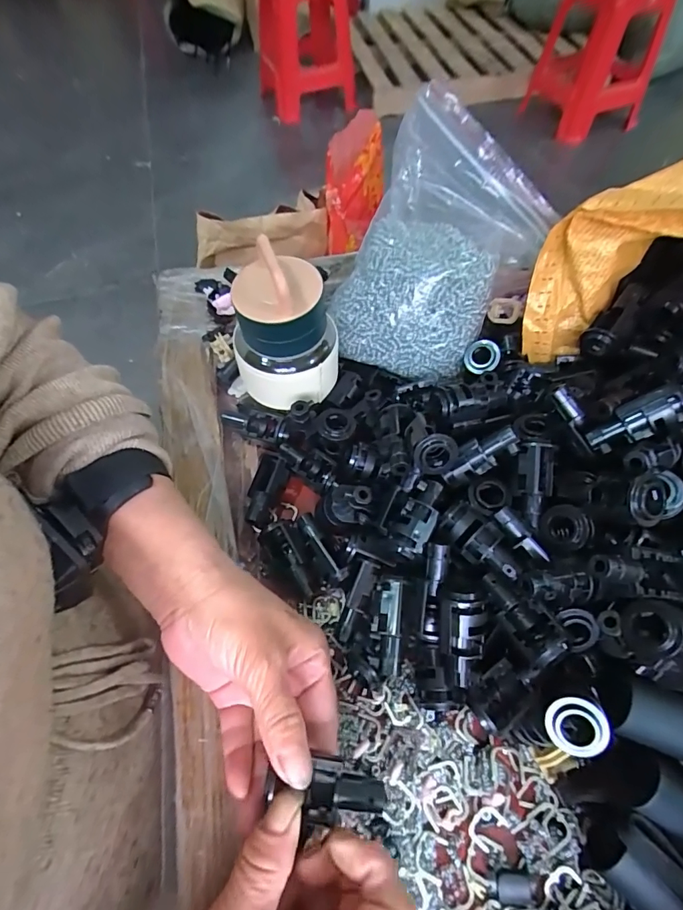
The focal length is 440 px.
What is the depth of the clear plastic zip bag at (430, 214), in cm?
34.7
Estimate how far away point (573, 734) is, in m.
0.209
